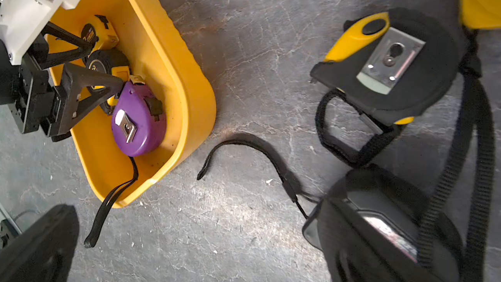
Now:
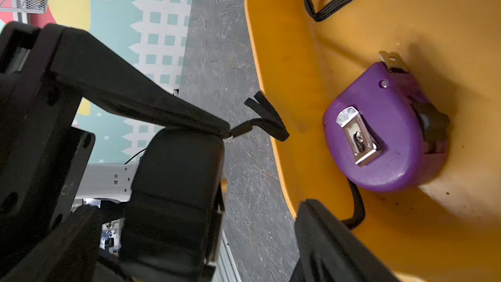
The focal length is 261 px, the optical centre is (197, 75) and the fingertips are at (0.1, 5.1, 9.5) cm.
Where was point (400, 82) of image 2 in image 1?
[139, 89]
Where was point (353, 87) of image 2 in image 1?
[120, 99]
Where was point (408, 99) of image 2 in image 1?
[143, 97]
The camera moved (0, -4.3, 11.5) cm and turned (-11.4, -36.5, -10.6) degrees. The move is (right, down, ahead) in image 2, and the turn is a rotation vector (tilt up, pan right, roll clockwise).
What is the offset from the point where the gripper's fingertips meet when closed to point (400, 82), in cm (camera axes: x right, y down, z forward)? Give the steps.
Same point in image 1: (139, 89)
Lens distortion: small
Without the rotation = (139, 89) rotated by (11.4, 36.5, 10.6) degrees = (317, 39)
Shift in x = 317 - 400 = -83 px
Pixels from centre = 317 - 197 = 120 px
Depth = (focal length × move right - pixels from centre × move ahead) / shift = (261 × 0 - 120 × 11.5) / (-83) = (0 - 1380) / (-83) = -1380 / (-83) = 16.6 cm
Right of the camera = (x - centre x) × depth / focal length = (400 - 197) × 16.6 / 261 = 12.9 cm
Down from the camera = (y - centre y) × depth / focal length = (82 - 75) × 16.6 / 261 = 0.4 cm
Offset = (right, down, depth) - fingertips = (12.9, 0.4, 16.6) - (0.1, 5.1, 9.5) = (12.8, -4.7, 7.1) cm
Between the fingers? no
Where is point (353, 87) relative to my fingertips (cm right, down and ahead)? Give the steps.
Same point in image 1: (120, 99)
Lens distortion: small
Without the rotation = (120, 99) rotated by (11.4, 36.5, 10.6) degrees = (294, 47)
Shift in x = 294 - 353 = -59 px
Pixels from centre = 294 - 197 = 97 px
Depth = (focal length × move right - pixels from centre × move ahead) / shift = (261 × 0 - 97 × 11.5) / (-59) = (0 - 1115.5) / (-59) = -1115.5 / (-59) = 18.9 cm
Right of the camera = (x - centre x) × depth / focal length = (353 - 197) × 18.9 / 261 = 11.3 cm
Down from the camera = (y - centre y) × depth / focal length = (87 - 75) × 18.9 / 261 = 0.9 cm
Offset = (right, down, depth) - fingertips = (11.3, 0.9, 18.9) - (0.1, 5.1, 9.5) = (11.2, -4.2, 9.4) cm
Between the fingers? no
